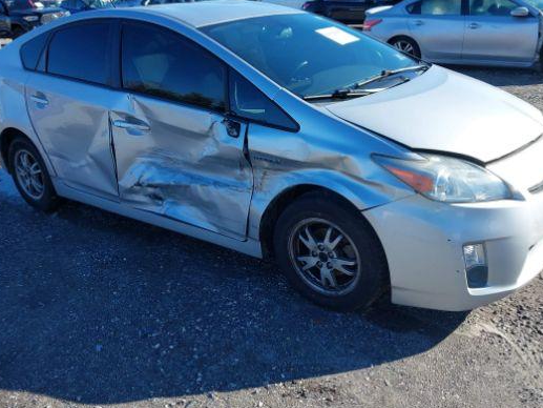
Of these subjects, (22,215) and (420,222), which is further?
(22,215)

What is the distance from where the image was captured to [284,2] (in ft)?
82.3

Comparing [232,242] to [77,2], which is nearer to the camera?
[232,242]

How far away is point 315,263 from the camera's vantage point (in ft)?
10.9

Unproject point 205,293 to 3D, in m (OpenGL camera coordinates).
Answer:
(-0.42, -0.56, -3.65)

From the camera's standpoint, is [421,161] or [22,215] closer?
[421,161]

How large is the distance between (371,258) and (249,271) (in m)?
1.10

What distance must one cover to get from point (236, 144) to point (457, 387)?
1738 millimetres

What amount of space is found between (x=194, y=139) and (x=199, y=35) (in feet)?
2.21

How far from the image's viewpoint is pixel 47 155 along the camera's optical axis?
186 inches

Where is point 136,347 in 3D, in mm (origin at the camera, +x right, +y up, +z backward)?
(-740, -782, -3186)

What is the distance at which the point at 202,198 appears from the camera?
12.0ft

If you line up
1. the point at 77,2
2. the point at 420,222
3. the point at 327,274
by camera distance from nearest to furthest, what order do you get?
the point at 420,222 < the point at 327,274 < the point at 77,2

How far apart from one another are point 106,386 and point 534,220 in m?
2.28

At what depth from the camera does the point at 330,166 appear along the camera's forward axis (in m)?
3.03

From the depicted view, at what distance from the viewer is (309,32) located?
4.08m

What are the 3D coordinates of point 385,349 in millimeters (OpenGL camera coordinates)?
(601, -762, -3063)

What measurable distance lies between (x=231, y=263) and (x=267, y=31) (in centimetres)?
161

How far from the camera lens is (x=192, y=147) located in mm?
3614

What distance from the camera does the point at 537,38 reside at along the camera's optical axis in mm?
9327

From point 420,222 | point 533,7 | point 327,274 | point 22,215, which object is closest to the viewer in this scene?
point 420,222

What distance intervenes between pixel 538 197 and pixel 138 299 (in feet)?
7.82

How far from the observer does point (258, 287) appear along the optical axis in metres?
3.69
